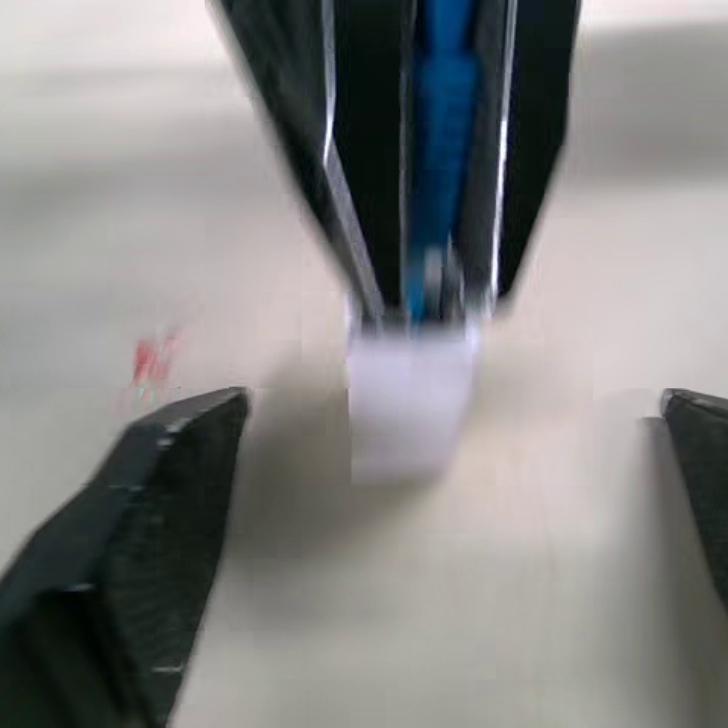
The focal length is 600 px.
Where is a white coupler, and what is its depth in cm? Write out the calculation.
Position in the image: (410, 398)
Edges: (348, 403), (471, 399)
Span in the image = √((471 - 348)² + (403 - 399)²) = 123 px
Real span ≈ 1.8 cm
Distance from the camera = focal length × real span / span in the image = 600 × 1.8 / 123 = 8.8 cm
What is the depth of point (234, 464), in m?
0.097
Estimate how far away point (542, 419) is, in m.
0.102
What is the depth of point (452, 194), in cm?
7.1
